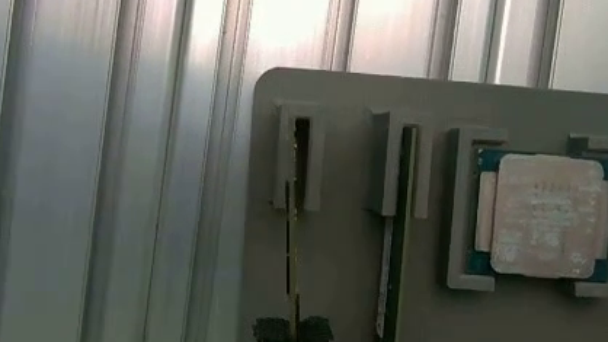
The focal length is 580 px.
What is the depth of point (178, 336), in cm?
21.9
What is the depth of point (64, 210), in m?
0.217
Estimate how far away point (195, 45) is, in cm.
21.8
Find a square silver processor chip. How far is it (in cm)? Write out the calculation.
Location: (553, 201)
Edge pixels: (544, 276), (557, 156)
Span in pixels = √((557 − 544)² + (276 − 156)²) = 121 px
Real span ≈ 4.3 cm
Depth = focal length × real span ÷ span in pixels = 580 × 4.3 ÷ 121 = 20.6 cm
